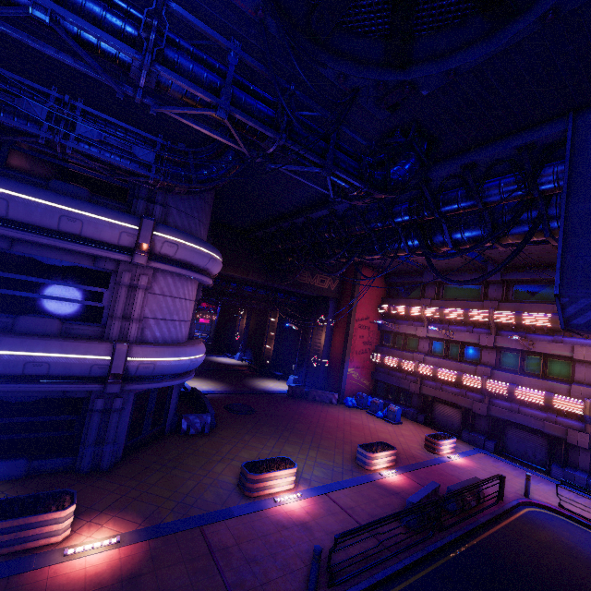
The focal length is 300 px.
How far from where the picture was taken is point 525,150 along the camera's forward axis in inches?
320

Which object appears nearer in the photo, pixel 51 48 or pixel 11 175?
pixel 51 48

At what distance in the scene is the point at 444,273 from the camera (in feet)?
79.8

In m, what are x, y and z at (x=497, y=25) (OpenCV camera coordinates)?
(3.34, -4.47, 4.89)

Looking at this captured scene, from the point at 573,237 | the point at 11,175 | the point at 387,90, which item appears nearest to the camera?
the point at 387,90

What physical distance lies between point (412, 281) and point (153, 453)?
23.2m

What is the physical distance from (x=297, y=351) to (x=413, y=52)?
26.7m

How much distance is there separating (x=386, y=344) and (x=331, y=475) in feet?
56.5

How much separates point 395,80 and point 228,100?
3.30m

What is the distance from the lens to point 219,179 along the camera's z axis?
1023 cm

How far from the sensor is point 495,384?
19.5 metres

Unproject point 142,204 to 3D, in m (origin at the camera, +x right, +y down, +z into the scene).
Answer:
(-5.87, -3.50, 11.36)

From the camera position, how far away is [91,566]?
7.04m

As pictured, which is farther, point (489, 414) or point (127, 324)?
point (489, 414)

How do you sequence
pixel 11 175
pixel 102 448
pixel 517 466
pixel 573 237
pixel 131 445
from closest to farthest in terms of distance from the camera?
pixel 573 237
pixel 11 175
pixel 102 448
pixel 131 445
pixel 517 466

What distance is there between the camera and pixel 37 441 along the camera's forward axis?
1022cm

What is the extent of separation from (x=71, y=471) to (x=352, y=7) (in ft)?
50.4

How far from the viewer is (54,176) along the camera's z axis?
10.3 m

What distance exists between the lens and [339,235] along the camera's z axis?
14.9 meters

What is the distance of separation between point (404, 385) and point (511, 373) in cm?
807

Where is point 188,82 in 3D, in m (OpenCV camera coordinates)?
(-1.76, -3.51, 4.88)

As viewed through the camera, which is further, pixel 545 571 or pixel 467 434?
pixel 467 434

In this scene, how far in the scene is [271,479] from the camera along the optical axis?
11008 mm
